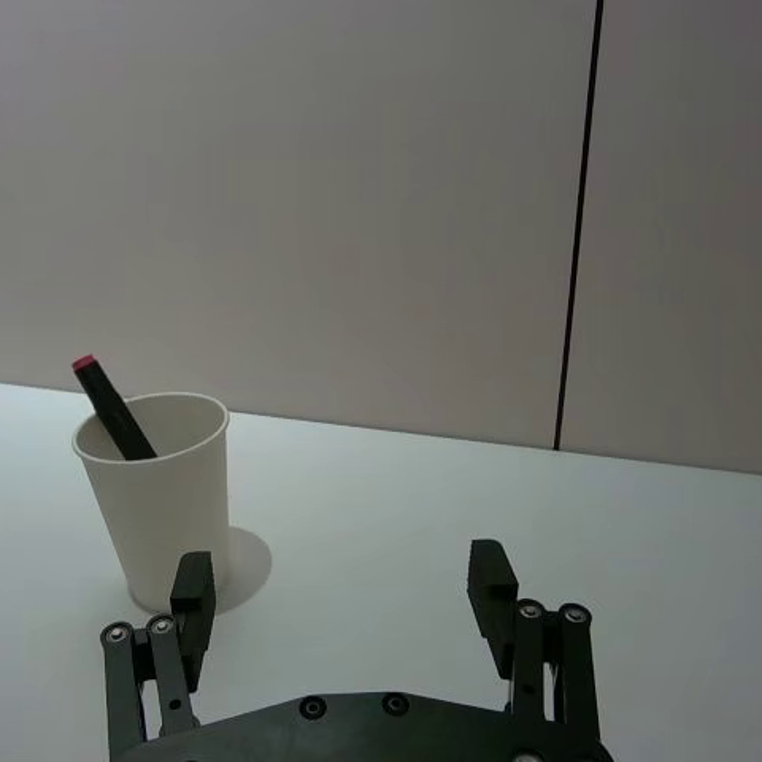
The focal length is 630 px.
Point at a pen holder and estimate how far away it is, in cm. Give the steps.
Location: (162, 508)
Edges: (99, 504), (228, 500)
Size in the image = √((228 − 99)² + (504 − 500)²) = 129 px
Physical size ≈ 7.2 cm
Depth = focal length × physical size ÷ size in the image = 630 × 7.2 ÷ 129 = 35.2 cm
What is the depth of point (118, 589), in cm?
39.9
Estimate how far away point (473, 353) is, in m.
0.523
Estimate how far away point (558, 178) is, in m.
0.446
